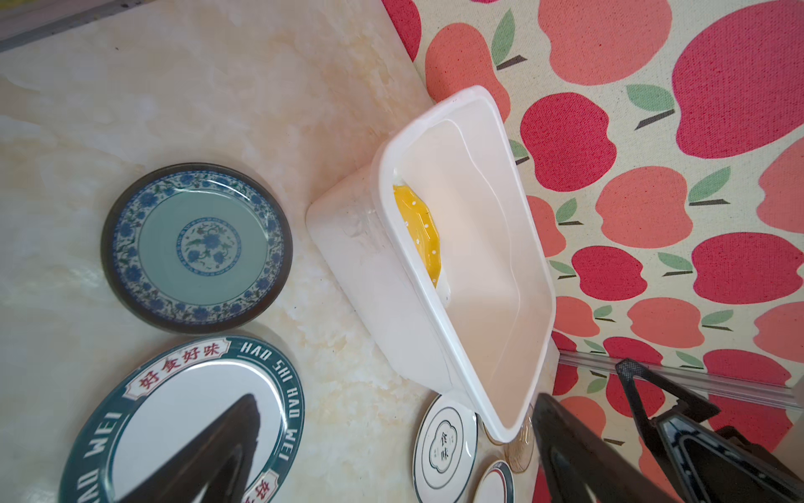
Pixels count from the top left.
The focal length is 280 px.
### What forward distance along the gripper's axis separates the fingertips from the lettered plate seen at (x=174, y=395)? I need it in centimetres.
10.9 cm.

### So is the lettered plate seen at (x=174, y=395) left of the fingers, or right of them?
Left.

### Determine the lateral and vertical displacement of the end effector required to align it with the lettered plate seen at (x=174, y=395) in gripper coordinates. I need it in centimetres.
Left by 19.6 cm and down by 13.6 cm.

